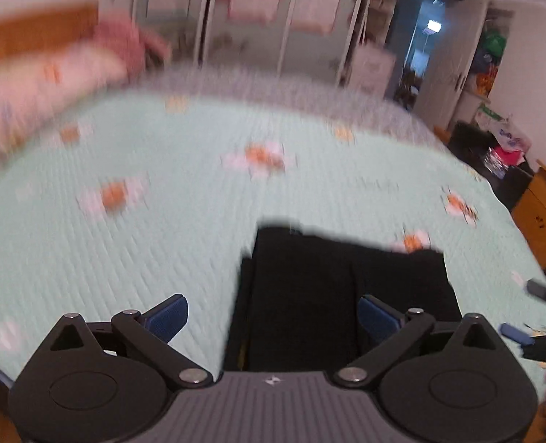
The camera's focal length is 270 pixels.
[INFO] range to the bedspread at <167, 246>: 1.2 ft
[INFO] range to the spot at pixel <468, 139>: 4.6 ft
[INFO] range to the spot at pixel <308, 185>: 1.8 ft
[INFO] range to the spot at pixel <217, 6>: 5.8 ft
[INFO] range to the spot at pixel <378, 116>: 3.7 ft
